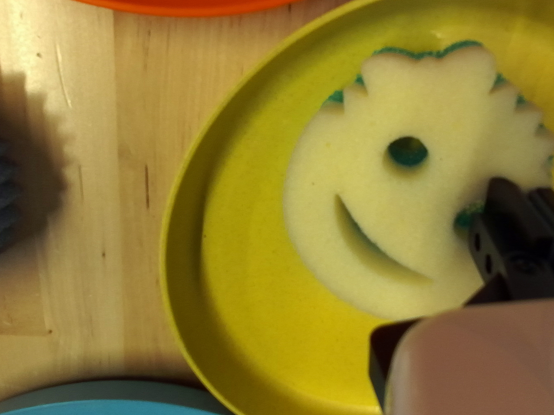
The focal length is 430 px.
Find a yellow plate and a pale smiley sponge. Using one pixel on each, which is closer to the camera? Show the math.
Yellow plate: at (239, 326), depth ~ 22.5 cm
Pale smiley sponge: at (410, 220), depth ~ 15.5 cm
Comparison: 15.5 < 22.5
Closer to the camera: pale smiley sponge
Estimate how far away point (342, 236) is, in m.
0.162
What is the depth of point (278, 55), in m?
0.150
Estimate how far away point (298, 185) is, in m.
0.158
